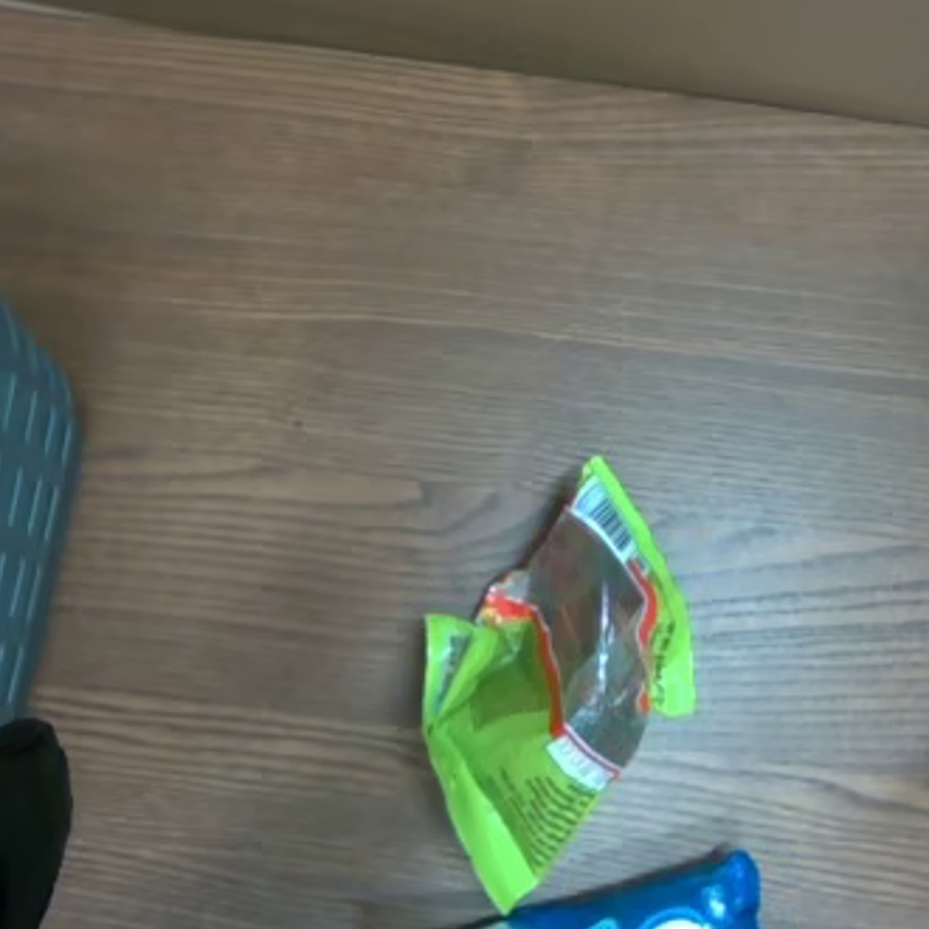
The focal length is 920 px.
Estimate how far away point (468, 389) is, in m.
0.498
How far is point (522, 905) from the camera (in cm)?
43.7
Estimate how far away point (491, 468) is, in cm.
48.8
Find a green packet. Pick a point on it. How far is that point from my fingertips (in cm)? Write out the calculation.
Where the fingertips would meet: pixel (528, 774), depth ≈ 9.5 cm
Green packet: pixel (553, 674), depth ≈ 40.7 cm
Forward = object depth − fingertip depth = 40.7 − 9.5 = 31.2 cm
Right of the fingertips ≈ 0.8 cm
Down from the fingertips ≈ 6.6 cm
Straight-line distance = √(forward² + right² + down²) = √(31.2² + 0.8² + 6.6²) = 31.9 cm
